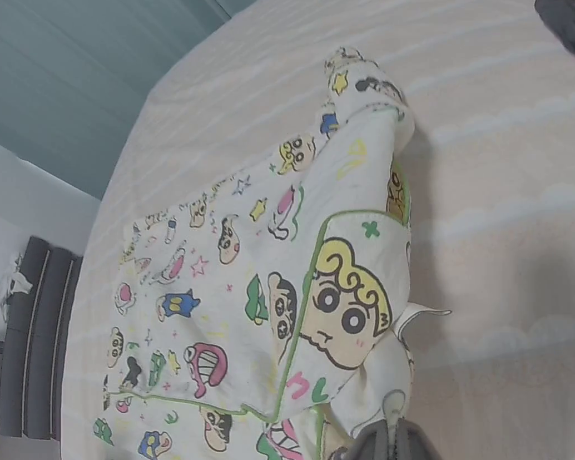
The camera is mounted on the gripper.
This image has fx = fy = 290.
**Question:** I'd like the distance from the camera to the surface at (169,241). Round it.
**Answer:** ~38 centimeters

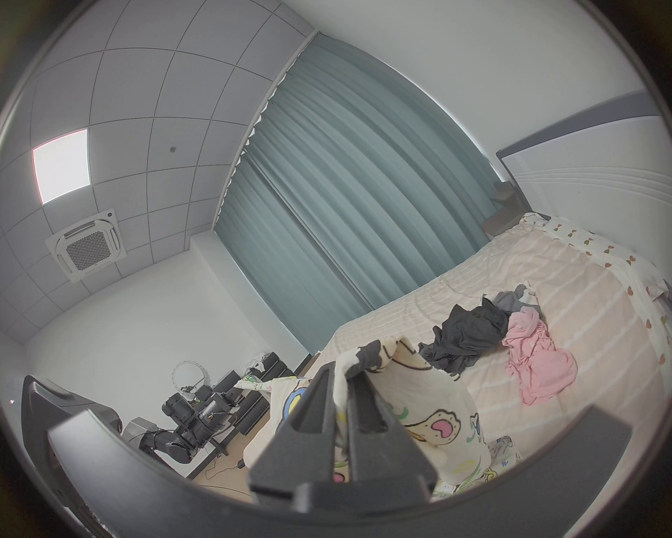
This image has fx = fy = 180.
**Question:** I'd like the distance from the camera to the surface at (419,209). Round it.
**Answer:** ~140 centimeters

